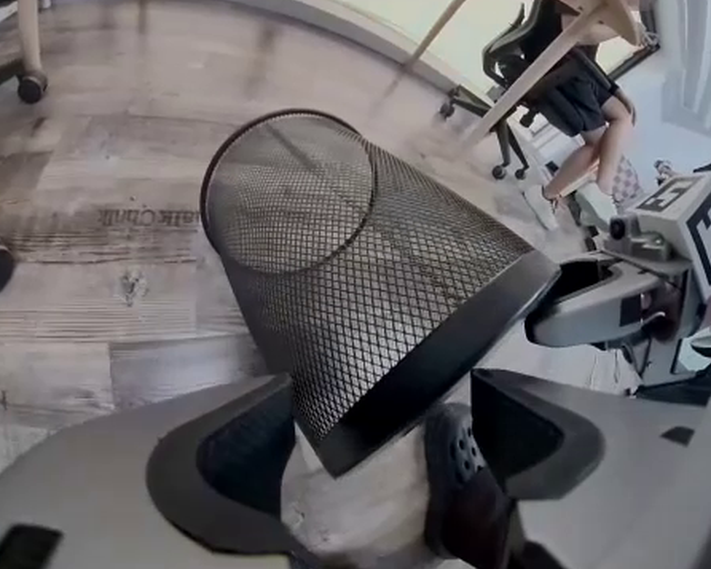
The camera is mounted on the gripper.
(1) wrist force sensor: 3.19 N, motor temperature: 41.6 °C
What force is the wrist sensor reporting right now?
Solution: The wrist force sensor is reporting 3.19 N.
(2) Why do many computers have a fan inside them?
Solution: The fan moves air over hot parts such as the processor to keep them from overheating.
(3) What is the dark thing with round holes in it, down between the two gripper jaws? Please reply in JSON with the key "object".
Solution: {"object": "black perforated shoe"}
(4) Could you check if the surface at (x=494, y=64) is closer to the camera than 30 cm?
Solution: Nope.
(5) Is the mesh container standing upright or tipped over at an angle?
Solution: It is tipped over at an angle, with its open rim facing away from the jaws in the foreground.
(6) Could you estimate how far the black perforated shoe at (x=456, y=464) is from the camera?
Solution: 31.0 cm.
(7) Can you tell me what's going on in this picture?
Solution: A black wire mesh bin is tilted near robot gripper jaws above a wood-look floor, with another gripper to the right and a person sitting on an office chair in the background.
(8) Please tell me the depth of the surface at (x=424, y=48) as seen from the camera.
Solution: 79.8 cm.
